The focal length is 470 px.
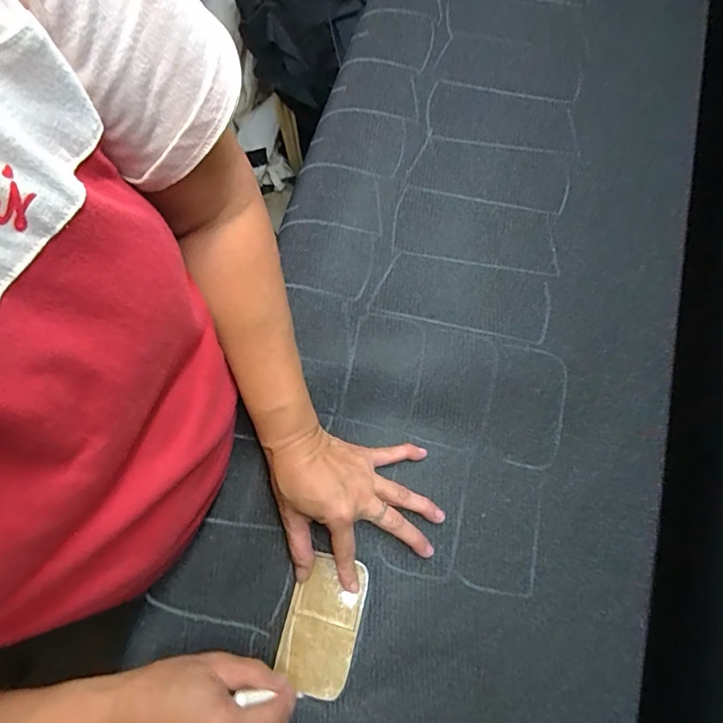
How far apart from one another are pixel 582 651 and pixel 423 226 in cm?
40.3

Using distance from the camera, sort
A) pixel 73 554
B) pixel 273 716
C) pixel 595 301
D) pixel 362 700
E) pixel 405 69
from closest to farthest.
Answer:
pixel 73 554, pixel 273 716, pixel 362 700, pixel 595 301, pixel 405 69

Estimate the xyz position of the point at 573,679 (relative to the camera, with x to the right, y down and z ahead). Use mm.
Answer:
(168, 252, 373)

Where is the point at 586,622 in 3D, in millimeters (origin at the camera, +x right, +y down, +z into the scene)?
(183, 213, 383)

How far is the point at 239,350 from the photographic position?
351 millimetres

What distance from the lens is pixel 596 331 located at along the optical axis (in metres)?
0.454

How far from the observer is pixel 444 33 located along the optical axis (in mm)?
558

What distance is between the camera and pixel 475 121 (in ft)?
1.714

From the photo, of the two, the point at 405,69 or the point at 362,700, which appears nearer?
the point at 362,700

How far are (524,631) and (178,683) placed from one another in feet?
0.857

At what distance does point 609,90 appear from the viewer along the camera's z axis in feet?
1.770

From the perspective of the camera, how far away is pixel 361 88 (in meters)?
0.533

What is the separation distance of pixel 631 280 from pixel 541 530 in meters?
0.267

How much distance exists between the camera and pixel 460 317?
1.476 feet

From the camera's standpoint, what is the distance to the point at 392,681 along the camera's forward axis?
372 millimetres

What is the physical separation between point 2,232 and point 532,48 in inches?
23.36

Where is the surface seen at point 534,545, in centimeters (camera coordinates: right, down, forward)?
(14.8, 15.7, 40.1)

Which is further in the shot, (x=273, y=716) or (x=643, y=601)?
(x=643, y=601)

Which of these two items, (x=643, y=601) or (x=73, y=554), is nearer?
(x=73, y=554)

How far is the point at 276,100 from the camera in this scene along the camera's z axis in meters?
1.167

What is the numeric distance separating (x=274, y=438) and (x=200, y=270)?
0.137 metres

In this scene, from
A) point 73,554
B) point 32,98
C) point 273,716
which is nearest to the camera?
point 32,98

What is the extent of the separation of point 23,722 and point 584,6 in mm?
826
